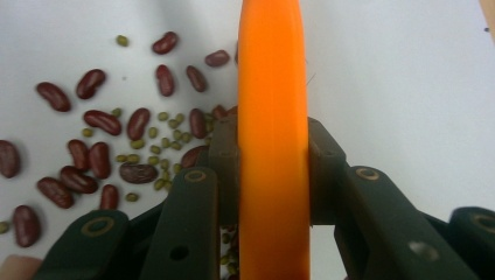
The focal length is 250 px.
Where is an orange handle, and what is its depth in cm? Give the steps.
Pixel: (273, 205)
Opposite edges: (238, 140), (307, 139)
Size in pixels = sqrt((307 - 238)**2 + (140 - 139)**2) = 69 px
Physical size ~ 1.8 cm
Depth = focal length * physical size / size in pixels = 250 * 1.8 / 69 = 6.5 cm
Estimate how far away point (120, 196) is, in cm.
11.7
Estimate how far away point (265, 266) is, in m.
0.064
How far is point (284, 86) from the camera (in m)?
0.065
